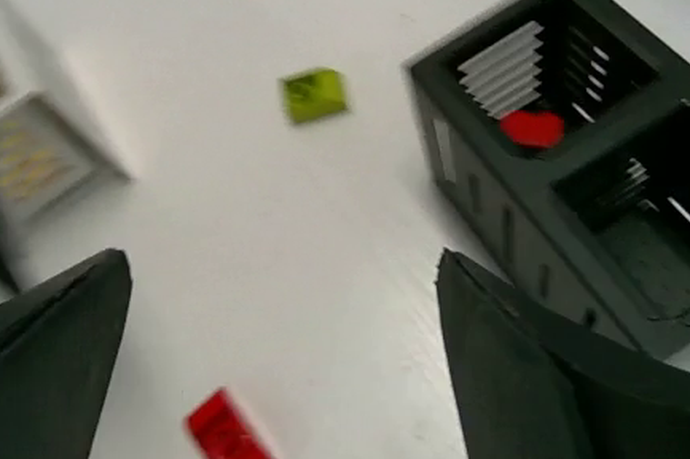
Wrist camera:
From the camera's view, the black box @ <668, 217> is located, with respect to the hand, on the right.
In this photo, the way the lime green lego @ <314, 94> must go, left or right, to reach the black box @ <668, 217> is right.
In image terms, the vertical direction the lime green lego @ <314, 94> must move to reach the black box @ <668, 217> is down.
